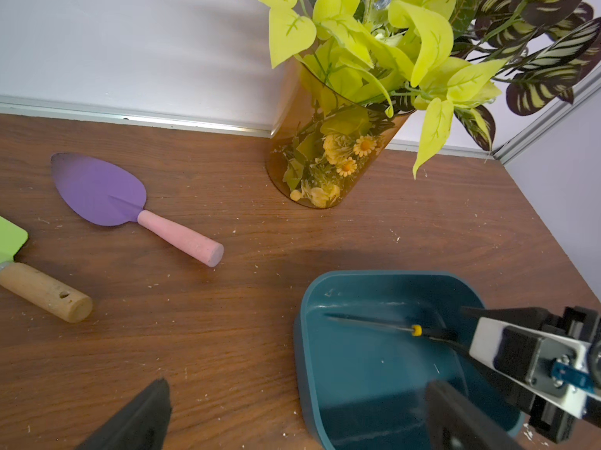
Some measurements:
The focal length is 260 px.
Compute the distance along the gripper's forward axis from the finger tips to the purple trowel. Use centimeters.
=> 22.7 cm.
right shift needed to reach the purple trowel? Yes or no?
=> No.
